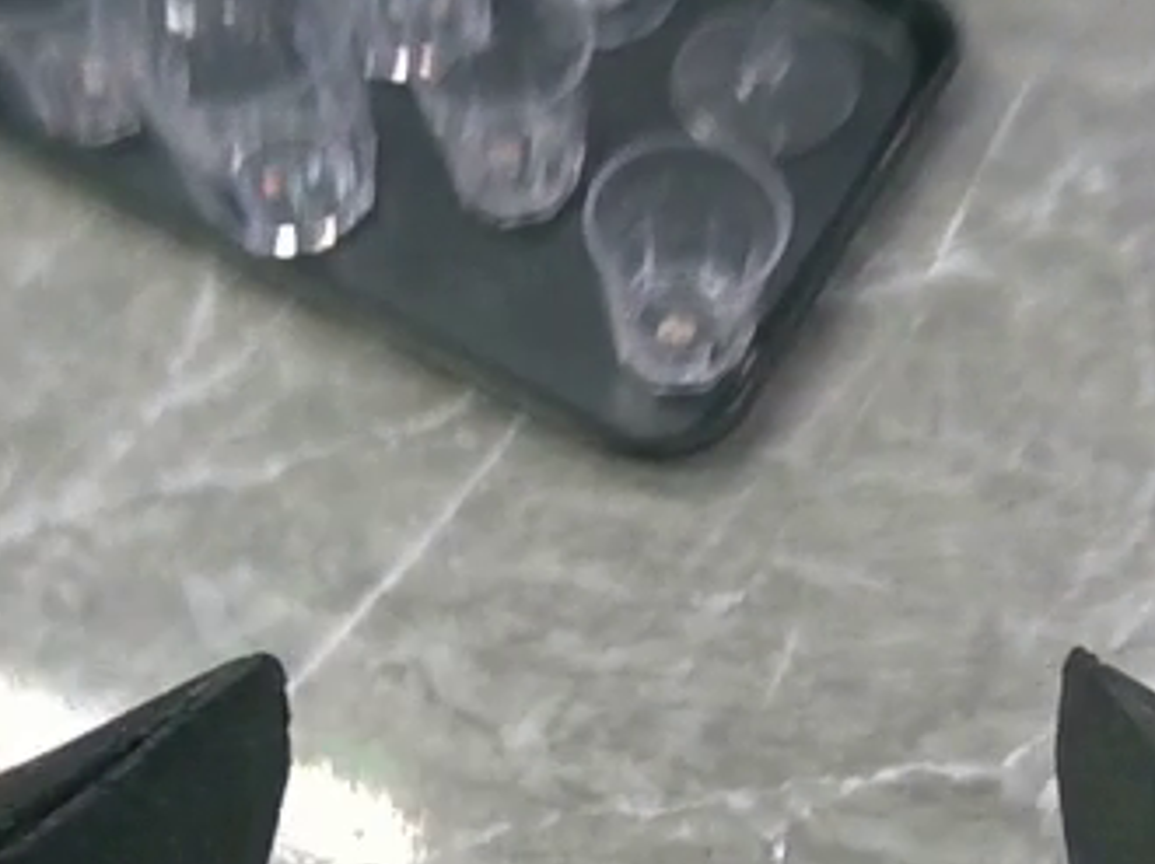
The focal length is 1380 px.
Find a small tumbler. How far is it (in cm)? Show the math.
Pixel: (502, 106)
Edges: (417, 93), (581, 107)
Span in pixels = √((581 - 417)² + (107 - 93)²) = 165 px
True span ≈ 6.5 cm
Depth = focal length × true span / span in pixels = 1380 × 6.5 / 165 = 54.4 cm
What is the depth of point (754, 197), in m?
0.517
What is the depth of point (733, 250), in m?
0.507
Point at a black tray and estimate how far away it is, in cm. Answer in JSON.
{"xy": [502, 309], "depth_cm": 49.5}
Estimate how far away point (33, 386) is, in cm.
47.8
